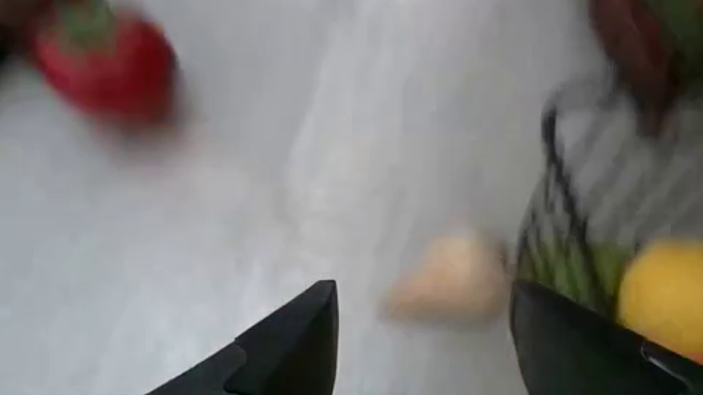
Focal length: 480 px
Depth to the spot at column 52, row 355, please. Spell it out. twenty-five centimetres
Is the spot at column 207, row 192 less than 44 centimetres away from where the picture was taken? Yes or no? yes
Find the depth of the spot at column 179, row 92. Spell it out. thirty-four centimetres
What is the distance between the camera and the spot at column 510, row 99? Spell it out. thirty-five centimetres
Is it more than 67 centimetres from the camera to the spot at column 114, row 220? Yes or no? no
Judging from the image, how far is the spot at column 473, row 174 from the spot at column 207, row 192? Spell it out. seventeen centimetres
Give me the depth of the spot at column 476, row 59. Spell it out. thirty-seven centimetres
Estimate the distance from the camera to the spot at column 473, row 174. Spell it out. thirty-two centimetres
